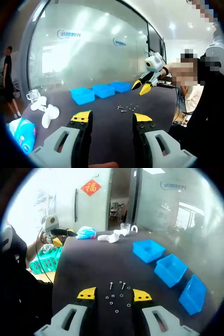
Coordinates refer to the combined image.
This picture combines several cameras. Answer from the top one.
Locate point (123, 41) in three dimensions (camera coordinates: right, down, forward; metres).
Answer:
(0.141, -0.569, 0.942)

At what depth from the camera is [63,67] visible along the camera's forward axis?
0.52m

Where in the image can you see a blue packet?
(22, 132)

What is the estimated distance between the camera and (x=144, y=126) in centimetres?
6.7

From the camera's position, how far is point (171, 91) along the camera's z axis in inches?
19.95

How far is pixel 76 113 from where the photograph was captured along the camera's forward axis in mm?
276

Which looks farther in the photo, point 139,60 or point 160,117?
point 139,60

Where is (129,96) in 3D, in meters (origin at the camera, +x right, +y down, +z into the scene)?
(0.105, 0.101, 0.475)

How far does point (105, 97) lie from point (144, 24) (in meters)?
1.92

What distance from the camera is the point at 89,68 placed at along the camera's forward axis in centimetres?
69.4

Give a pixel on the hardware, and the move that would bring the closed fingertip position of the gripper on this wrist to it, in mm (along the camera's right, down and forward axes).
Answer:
(128, 108), offset (74, 79, 206)

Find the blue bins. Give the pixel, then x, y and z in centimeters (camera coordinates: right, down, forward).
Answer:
[100, 91], at (-8.6, 6.5, 45.1)

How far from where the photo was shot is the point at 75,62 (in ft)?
1.92

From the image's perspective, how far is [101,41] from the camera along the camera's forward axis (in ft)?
2.36

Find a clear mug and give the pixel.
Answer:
(32, 95)

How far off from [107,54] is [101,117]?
0.70 m

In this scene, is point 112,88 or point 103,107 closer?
point 103,107

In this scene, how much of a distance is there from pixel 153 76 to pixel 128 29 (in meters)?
1.08

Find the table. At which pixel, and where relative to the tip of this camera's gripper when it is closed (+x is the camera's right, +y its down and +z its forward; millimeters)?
[105, 133], offset (-22, 106, 57)

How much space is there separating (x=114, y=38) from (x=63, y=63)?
666 millimetres

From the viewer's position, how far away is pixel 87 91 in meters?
0.48

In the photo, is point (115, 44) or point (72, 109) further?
point (115, 44)
